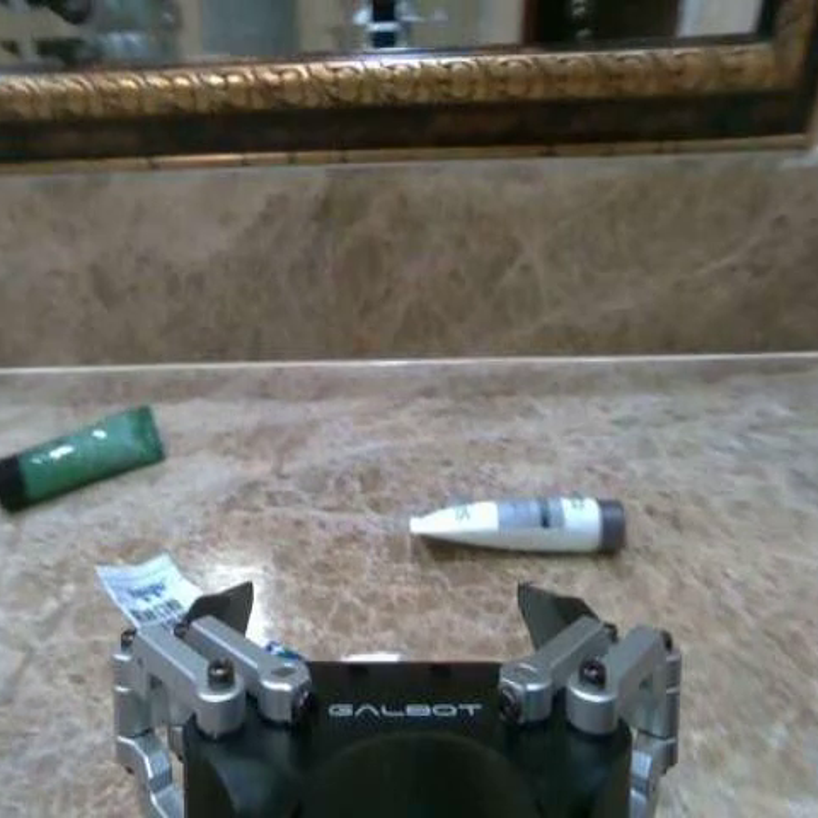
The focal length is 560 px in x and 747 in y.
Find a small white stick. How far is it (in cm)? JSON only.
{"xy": [520, 524], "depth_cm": 30.0}
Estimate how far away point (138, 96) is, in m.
0.393
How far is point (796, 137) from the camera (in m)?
0.400
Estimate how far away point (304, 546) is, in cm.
31.9
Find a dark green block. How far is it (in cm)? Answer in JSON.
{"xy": [82, 455], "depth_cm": 35.9}
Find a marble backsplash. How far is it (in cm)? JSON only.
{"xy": [355, 256], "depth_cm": 44.0}
